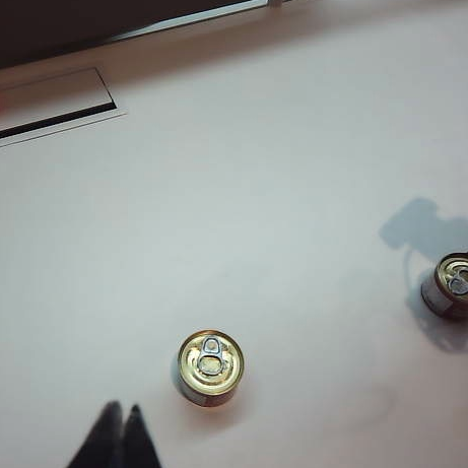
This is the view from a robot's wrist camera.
fingertips to the can at (211, 358) under 4.4 inches? Answer yes or no.
=> no
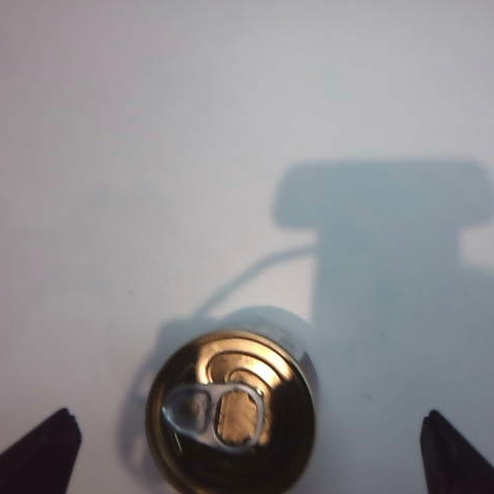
fingertips to the can under 4.4 inches? Answer yes or no.
=> yes
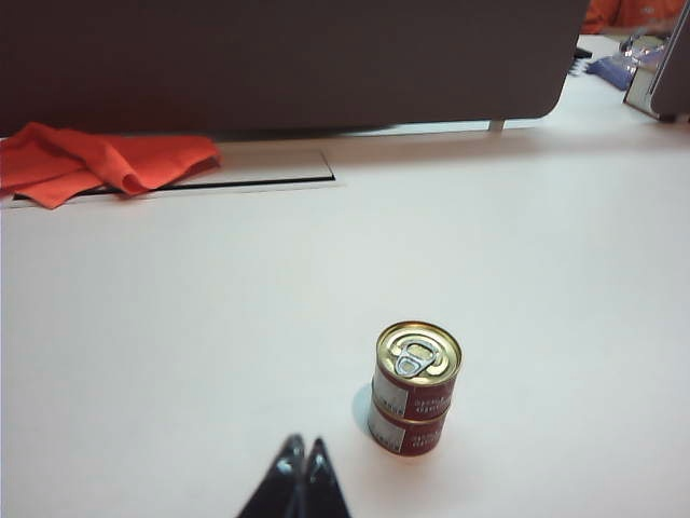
fingertips to the can at (417, 355) under 10 inches? Answer yes or no.
=> yes
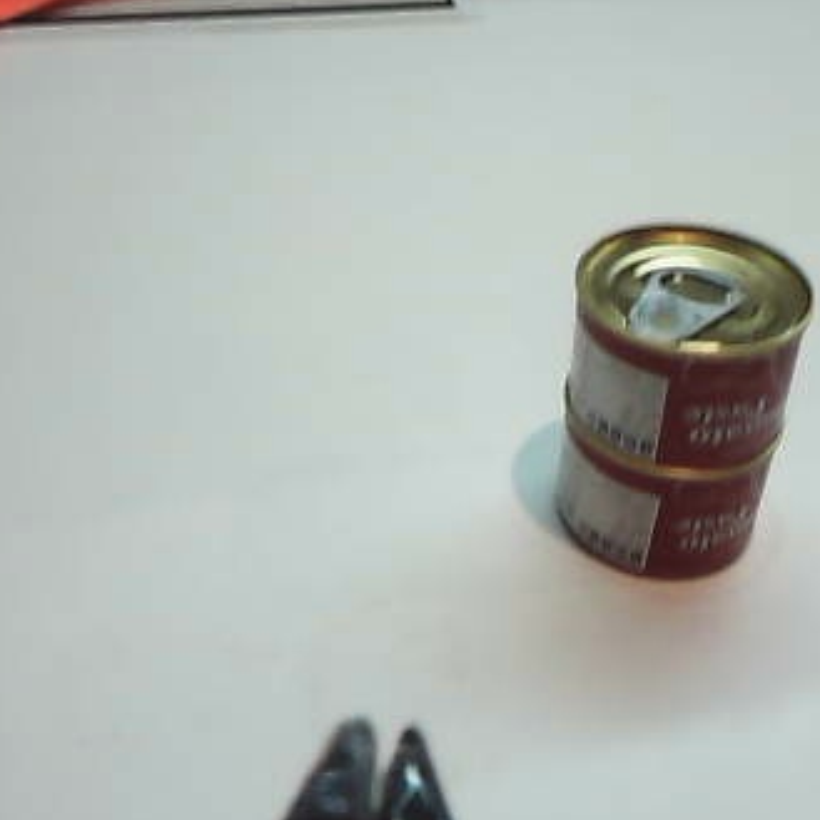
fingertips to the can at (689, 312) under 3 inches? Answer yes or no.
=> no
